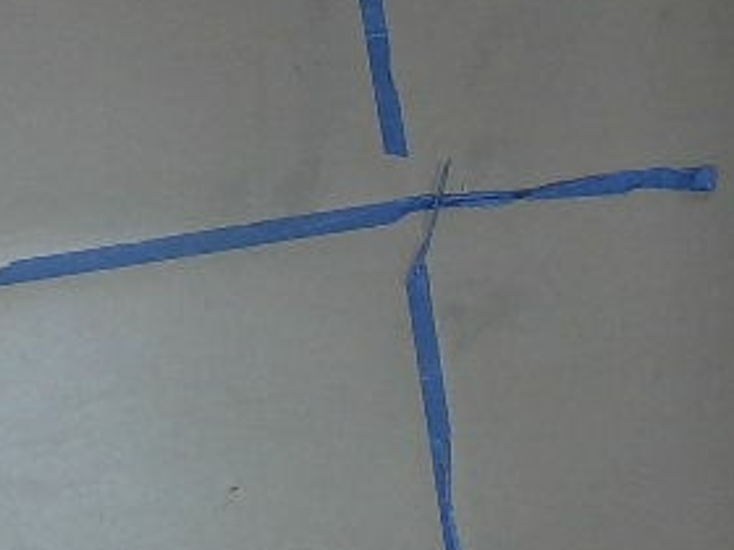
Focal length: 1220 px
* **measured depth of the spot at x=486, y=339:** 21.2 inches
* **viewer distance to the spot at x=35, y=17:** 20.6 inches
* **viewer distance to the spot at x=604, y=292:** 21.0 inches
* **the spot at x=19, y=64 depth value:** 20.7 inches
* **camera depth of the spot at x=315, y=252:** 21.0 inches
